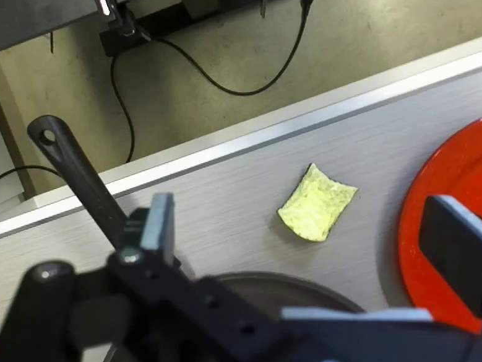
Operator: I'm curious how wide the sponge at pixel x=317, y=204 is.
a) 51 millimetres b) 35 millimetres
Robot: a
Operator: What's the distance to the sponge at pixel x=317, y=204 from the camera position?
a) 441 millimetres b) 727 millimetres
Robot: a
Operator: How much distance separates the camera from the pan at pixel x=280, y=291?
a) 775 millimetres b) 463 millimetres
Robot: b
